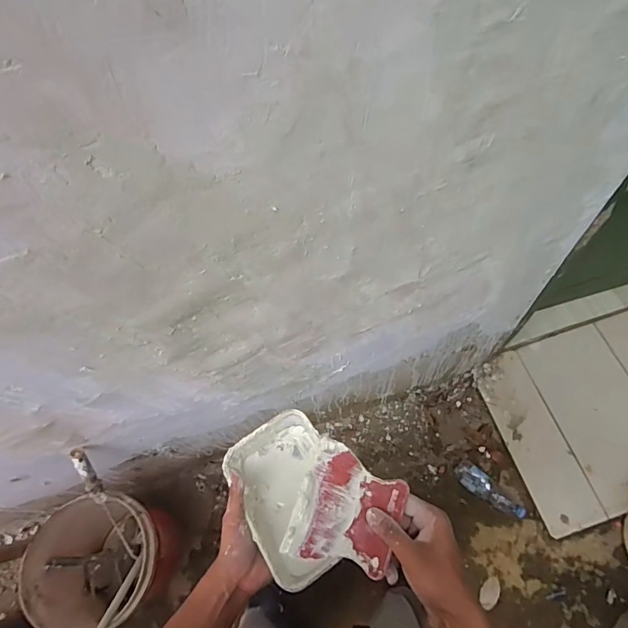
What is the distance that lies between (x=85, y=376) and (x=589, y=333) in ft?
5.672

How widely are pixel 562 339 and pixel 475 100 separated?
145.4 cm

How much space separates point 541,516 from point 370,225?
130.3 cm

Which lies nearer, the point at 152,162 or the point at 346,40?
the point at 346,40

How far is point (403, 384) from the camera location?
1.491m

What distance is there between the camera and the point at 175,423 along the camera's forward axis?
1115 millimetres

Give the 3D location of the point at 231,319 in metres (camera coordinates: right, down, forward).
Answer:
(-0.145, 0.009, 0.772)

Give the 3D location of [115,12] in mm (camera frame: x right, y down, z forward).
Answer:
(-148, -226, 326)

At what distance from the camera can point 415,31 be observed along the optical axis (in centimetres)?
40.5

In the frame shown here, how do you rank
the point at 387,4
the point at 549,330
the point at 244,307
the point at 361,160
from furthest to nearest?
the point at 549,330
the point at 244,307
the point at 361,160
the point at 387,4

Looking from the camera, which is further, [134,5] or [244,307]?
[244,307]

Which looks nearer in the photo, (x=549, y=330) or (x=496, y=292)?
(x=496, y=292)

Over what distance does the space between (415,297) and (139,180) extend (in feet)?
2.021

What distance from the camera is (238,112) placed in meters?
0.422

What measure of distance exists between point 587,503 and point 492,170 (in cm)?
133.0

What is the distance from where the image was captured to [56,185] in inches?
17.10

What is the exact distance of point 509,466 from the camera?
59.08 inches

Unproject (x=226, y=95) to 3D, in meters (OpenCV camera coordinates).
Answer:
(-0.082, -0.205, 0.406)

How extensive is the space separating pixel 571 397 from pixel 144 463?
1.495 metres

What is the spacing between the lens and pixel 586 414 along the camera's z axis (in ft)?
5.036

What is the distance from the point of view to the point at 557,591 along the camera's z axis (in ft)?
4.409

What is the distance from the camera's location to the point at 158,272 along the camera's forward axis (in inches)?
23.42

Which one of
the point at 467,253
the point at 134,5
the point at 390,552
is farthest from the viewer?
the point at 467,253
